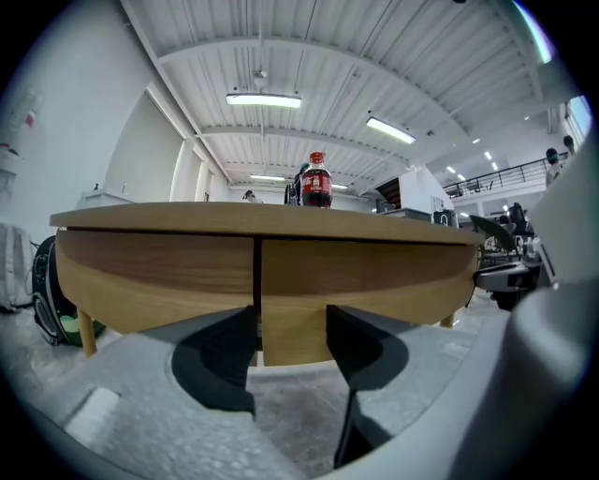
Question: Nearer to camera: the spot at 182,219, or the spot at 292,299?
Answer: The spot at 182,219.

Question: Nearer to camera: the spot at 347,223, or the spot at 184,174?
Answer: The spot at 347,223.

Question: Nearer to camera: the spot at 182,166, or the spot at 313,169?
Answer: The spot at 313,169.

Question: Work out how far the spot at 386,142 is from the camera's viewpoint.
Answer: 278.0 centimetres.

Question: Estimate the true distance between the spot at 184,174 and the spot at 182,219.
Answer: 366.5 centimetres.

